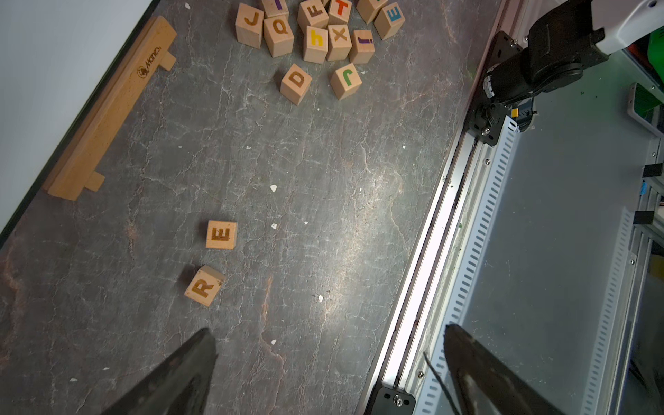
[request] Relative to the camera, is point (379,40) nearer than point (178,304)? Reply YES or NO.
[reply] NO
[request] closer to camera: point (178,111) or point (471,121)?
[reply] Point (178,111)
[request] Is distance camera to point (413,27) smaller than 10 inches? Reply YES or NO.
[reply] NO
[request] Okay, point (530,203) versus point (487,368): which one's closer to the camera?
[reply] Point (487,368)
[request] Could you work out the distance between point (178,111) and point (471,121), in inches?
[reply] 17.8 inches
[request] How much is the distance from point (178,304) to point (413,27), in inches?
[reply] 20.5 inches
